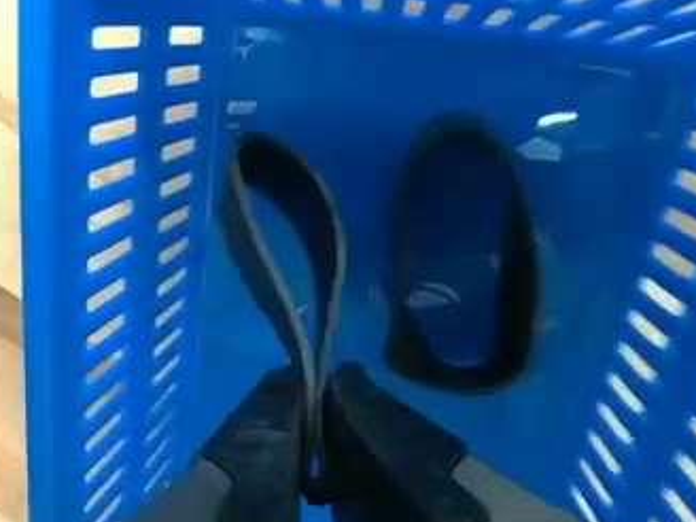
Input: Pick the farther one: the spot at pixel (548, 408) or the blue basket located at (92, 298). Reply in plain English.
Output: The spot at pixel (548, 408) lies farther out.
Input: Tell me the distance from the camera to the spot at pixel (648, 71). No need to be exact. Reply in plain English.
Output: 133 millimetres.
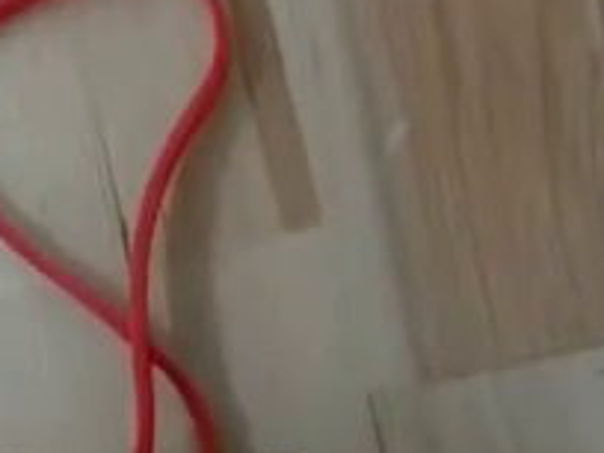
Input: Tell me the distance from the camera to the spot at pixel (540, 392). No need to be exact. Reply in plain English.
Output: 114 millimetres.
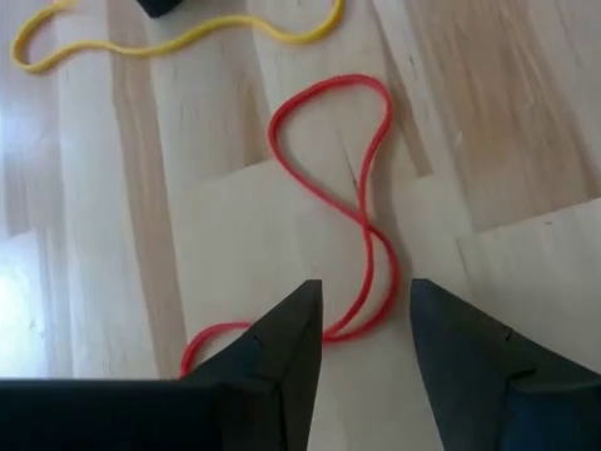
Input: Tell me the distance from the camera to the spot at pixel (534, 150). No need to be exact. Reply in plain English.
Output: 114 millimetres.
